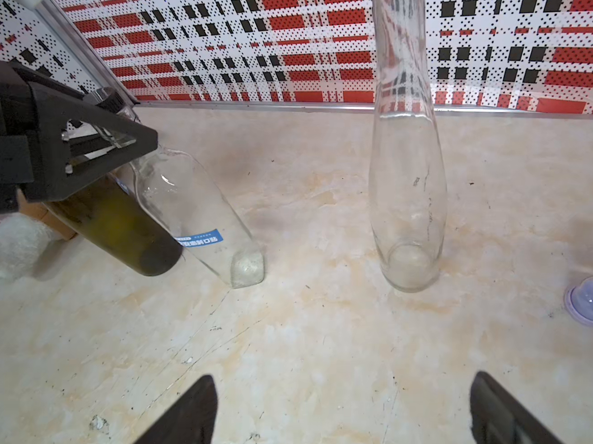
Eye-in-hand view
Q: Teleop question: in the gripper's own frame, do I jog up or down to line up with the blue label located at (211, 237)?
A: down
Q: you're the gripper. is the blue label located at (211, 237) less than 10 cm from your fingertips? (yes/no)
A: no
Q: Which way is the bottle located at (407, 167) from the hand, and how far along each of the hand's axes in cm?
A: 4.9 cm right, 2.0 cm up, 16.2 cm forward
